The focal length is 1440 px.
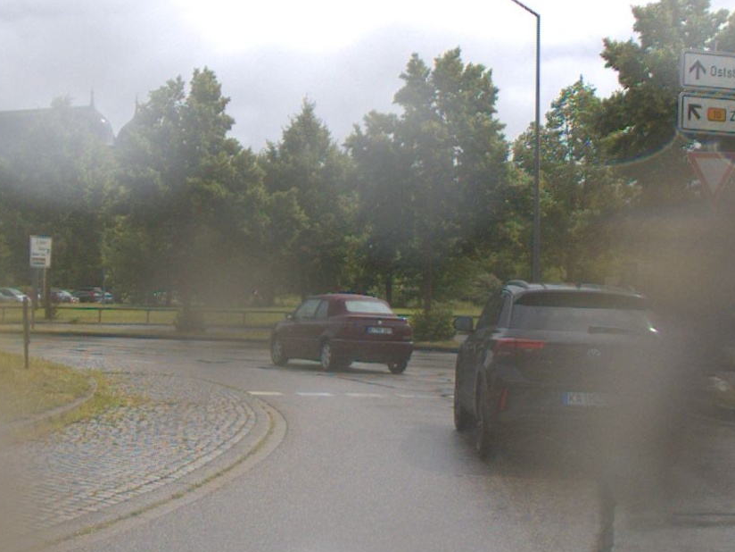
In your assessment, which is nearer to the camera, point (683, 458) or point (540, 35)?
point (683, 458)

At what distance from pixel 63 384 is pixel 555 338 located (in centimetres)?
637

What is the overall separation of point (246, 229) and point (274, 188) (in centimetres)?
809

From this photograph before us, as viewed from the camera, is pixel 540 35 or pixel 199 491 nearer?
pixel 199 491

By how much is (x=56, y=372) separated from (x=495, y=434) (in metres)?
7.87

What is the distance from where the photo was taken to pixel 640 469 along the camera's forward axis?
12.3 meters

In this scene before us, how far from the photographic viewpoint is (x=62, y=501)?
355 inches

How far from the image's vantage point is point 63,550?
7702mm

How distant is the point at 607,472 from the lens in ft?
40.1

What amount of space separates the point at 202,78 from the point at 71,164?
12.9m

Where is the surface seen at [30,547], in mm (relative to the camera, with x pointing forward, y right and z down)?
(7695, -1828, 1404)

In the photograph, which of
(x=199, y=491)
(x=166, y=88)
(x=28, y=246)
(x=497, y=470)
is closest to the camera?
(x=199, y=491)

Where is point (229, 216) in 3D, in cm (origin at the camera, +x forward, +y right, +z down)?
(5273, -506, -209)

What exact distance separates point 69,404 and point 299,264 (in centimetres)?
4718

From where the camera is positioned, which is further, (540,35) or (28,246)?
(28,246)

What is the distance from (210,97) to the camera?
53.1 m

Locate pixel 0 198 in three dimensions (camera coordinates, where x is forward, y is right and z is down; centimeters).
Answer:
(6552, -1700, -341)

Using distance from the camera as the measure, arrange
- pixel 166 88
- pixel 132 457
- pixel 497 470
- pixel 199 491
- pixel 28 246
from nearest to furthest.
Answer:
pixel 199 491
pixel 132 457
pixel 497 470
pixel 166 88
pixel 28 246

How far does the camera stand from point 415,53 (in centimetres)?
4730

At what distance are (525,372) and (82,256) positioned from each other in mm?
55196

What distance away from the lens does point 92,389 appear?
53.7 feet

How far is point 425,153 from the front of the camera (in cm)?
4589

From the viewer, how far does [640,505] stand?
34.0 ft
